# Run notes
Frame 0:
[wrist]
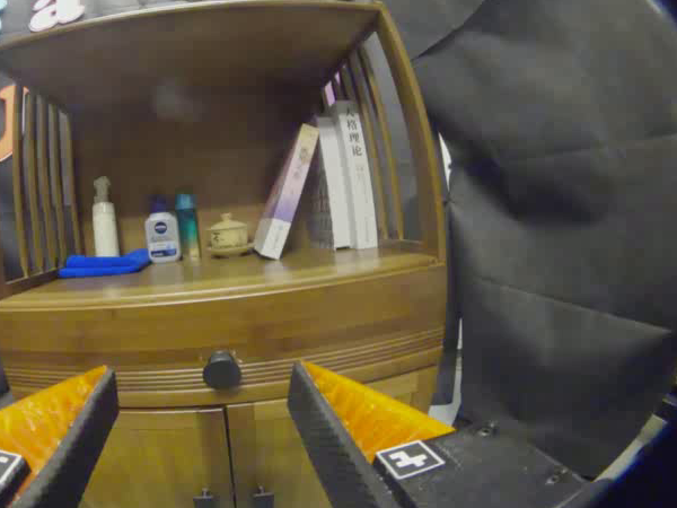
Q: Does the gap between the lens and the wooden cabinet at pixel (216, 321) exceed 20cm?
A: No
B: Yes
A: B
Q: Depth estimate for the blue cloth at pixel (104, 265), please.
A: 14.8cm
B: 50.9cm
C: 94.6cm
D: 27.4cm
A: B
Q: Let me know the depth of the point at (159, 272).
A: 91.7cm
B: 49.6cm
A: B
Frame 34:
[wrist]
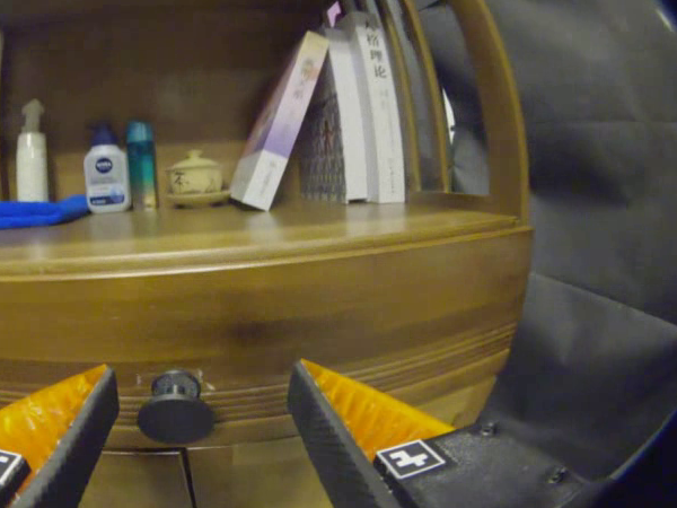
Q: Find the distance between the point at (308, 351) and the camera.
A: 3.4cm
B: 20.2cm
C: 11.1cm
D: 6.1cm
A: B
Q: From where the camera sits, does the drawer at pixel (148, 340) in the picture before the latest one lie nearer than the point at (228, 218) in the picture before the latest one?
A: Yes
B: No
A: A
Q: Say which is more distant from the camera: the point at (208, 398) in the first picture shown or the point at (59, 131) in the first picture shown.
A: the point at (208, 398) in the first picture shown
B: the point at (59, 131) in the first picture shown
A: B
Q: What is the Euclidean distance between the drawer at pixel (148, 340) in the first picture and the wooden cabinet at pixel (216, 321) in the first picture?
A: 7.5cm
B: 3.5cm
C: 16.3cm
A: A
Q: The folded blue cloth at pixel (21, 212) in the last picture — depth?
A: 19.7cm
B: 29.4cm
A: B
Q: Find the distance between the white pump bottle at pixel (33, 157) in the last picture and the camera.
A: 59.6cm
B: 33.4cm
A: B
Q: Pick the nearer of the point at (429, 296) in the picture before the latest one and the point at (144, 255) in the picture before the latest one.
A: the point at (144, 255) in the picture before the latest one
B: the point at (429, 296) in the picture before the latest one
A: B
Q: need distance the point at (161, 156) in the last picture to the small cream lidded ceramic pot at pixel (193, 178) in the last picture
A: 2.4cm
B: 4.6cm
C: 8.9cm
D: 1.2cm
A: C
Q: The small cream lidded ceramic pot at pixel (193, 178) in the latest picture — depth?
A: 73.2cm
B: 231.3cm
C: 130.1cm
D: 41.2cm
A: D
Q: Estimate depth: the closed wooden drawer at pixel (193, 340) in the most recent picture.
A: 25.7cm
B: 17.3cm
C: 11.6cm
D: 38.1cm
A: B
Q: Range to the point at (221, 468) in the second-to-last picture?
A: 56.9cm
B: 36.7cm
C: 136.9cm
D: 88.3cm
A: B
